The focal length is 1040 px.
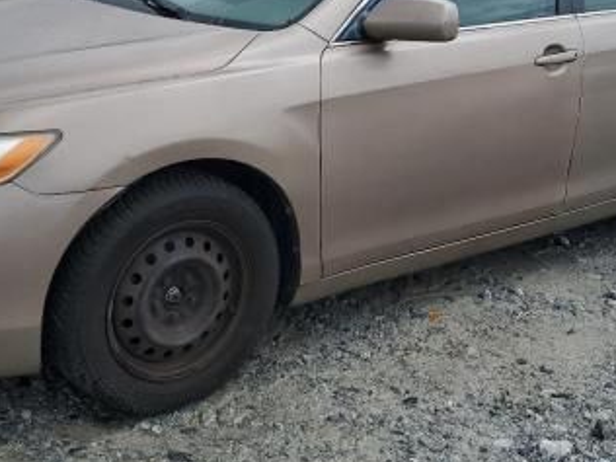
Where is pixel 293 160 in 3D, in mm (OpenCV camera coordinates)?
(-43, -209, 3067)

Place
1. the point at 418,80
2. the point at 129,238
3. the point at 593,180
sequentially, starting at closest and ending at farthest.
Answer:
1. the point at 129,238
2. the point at 418,80
3. the point at 593,180

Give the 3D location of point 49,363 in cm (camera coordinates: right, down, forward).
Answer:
(-71, 36, 288)

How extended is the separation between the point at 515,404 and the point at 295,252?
0.86 meters

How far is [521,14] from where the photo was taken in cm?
373

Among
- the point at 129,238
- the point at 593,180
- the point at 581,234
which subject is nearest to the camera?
the point at 129,238

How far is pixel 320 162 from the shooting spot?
3.14 m

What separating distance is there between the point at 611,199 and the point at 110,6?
2.16 metres

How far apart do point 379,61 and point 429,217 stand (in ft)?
1.96

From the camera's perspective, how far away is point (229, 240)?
3030mm

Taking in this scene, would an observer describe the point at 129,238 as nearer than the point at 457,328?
Yes

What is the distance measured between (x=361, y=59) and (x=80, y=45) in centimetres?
86

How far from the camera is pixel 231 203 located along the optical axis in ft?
9.72

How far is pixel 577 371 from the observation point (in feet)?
11.8

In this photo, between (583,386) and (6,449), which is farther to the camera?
(583,386)

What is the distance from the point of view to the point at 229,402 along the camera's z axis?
127 inches

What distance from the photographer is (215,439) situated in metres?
3.03

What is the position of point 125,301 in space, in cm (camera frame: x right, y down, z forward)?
(-50, 19, 288)

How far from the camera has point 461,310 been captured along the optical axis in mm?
3955

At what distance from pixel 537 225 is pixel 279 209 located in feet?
4.15

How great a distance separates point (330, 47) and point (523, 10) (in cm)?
96

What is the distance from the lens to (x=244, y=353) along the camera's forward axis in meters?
3.22

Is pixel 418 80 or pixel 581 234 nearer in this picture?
pixel 418 80
